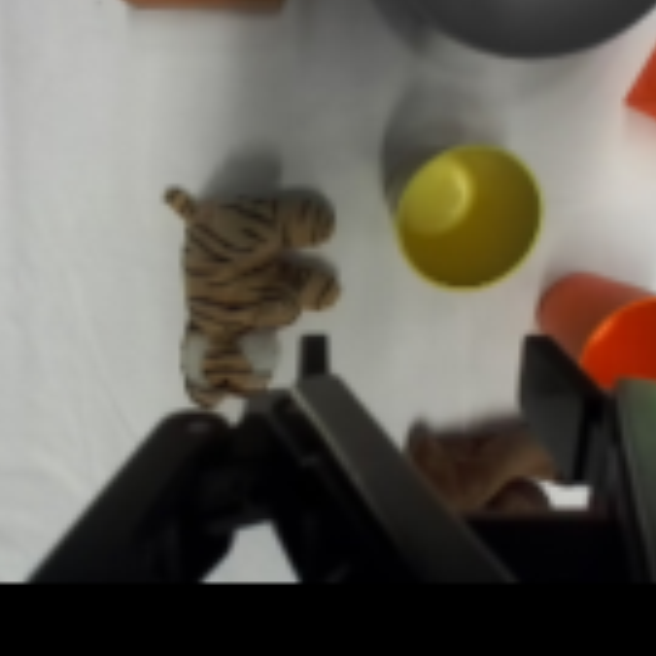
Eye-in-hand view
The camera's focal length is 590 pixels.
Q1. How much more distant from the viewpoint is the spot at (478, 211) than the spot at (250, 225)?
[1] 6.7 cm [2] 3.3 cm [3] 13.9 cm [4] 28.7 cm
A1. [1]

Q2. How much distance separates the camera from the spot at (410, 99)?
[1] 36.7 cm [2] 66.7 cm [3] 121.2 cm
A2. [1]

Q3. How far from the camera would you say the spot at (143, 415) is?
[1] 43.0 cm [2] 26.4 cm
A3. [1]

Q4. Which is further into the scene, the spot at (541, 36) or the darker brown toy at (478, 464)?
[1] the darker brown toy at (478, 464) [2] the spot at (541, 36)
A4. [1]

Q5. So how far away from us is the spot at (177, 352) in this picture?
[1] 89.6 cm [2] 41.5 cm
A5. [2]

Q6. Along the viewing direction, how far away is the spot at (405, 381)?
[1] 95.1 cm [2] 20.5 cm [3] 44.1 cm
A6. [3]

